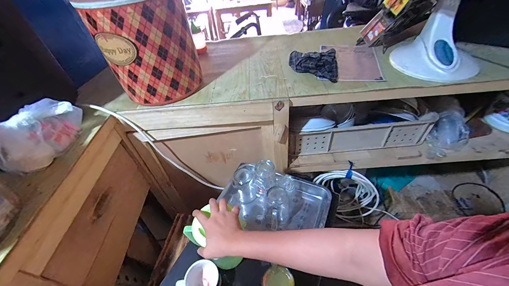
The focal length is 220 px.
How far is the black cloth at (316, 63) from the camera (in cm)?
79.2
